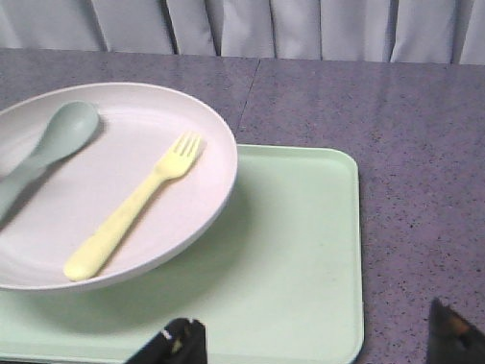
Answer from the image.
Is the plate located at [144, 117] out of reach for the gripper fingertips if they can only go 20 inches in a straight line?
A) No
B) Yes
-> A
hey, in this photo is the fork located at [90, 256] on the left or right side of the tray located at [270, 278]?
A) left
B) right
-> A
Does the fork located at [90, 256] need to move down or up in the image so that it reaches the plate located at [144, 117]?
A) up
B) down
-> A
Image-space vertical direction of the plate located at [144, 117] relative to the tray located at [270, 278]: up or down?
A) up
B) down
-> A
Does moving the gripper forward 5 inches result in the fingertips stopping short of the fork located at [90, 256]?
A) No
B) Yes
-> B
